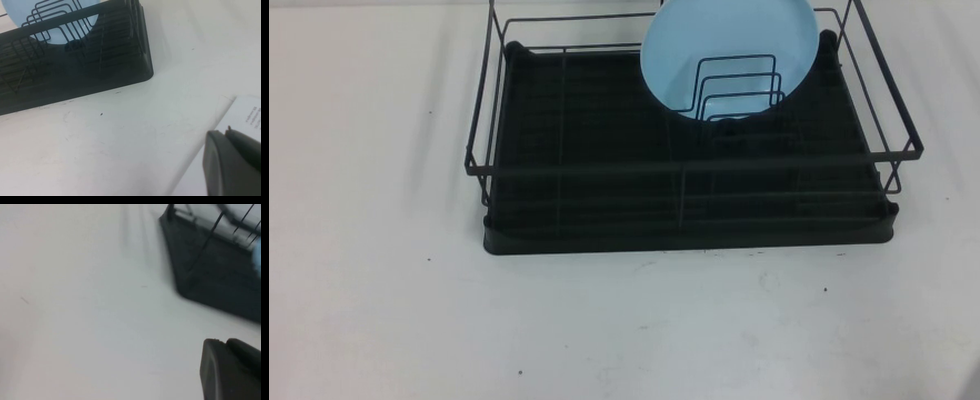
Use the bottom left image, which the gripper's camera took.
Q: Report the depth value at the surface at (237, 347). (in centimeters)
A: 10.3
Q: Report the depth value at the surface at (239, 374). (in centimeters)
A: 8.4
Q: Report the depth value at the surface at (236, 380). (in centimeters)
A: 8.0
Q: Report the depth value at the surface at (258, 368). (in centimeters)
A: 8.7
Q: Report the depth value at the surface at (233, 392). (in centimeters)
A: 7.2
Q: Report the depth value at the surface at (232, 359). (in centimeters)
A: 9.3
